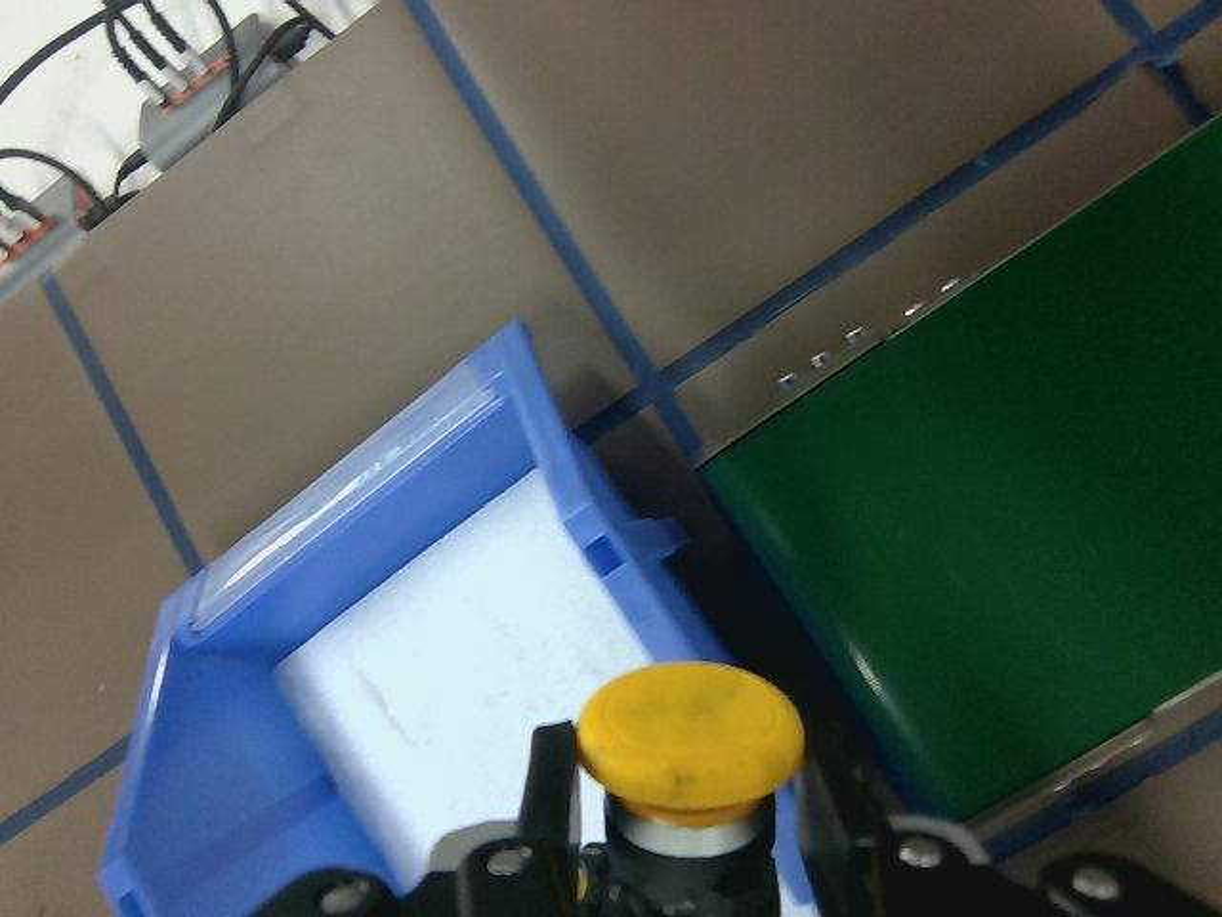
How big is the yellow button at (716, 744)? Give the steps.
True size ≈ 3.7 cm
Opposite edges: (579, 744), (802, 744)
Size in the image = 802 − 579 = 223 px
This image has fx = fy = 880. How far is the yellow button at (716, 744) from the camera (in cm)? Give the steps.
Depth = focal length × true size ÷ size in the image = 880 × 3.7 ÷ 223 = 14.6 cm
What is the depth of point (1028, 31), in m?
0.370
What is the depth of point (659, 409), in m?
0.392
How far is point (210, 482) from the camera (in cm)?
43.6
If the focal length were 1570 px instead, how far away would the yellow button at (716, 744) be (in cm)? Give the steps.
Depth = focal length × true size ÷ size in the image = 1570 × 3.7 ÷ 223 = 26.0 cm
